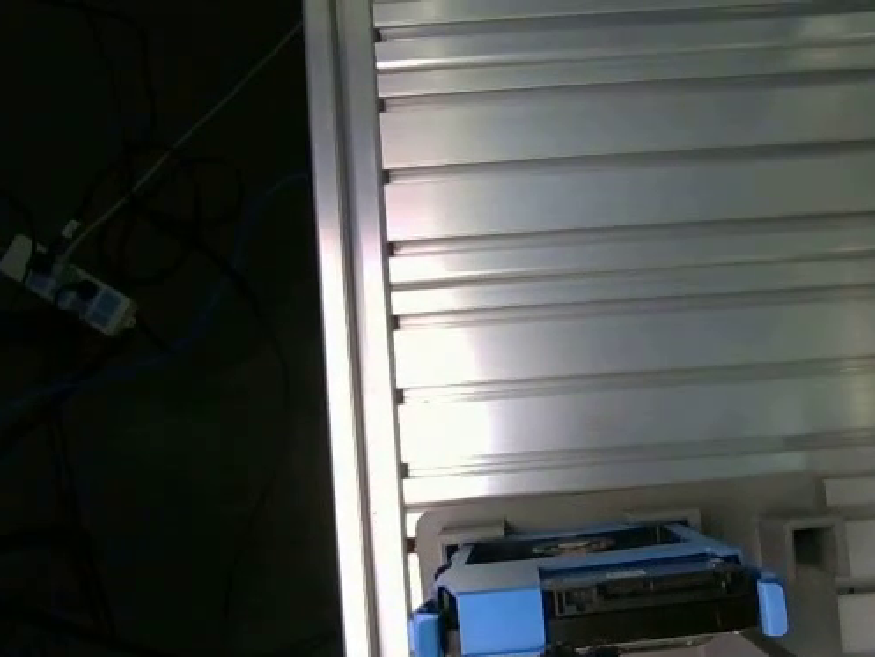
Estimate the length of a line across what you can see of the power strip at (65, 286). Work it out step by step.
True size ≈ 22.8 cm
Opposite edges: (8, 251), (131, 326)
Size in the image = √((131 − 8)² + (326 − 251)²) = 144 px
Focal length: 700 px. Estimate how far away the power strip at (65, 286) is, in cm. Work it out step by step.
Depth = focal length × true size ÷ size in the image = 700 × 22.8 ÷ 144 = 110.8 cm
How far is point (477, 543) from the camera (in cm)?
32.9
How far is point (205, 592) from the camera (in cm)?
114.9
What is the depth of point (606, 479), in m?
0.371
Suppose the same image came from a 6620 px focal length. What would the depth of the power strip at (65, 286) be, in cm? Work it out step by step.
Depth = focal length × true size ÷ size in the image = 6620 × 22.8 ÷ 144 = 1048.2 cm
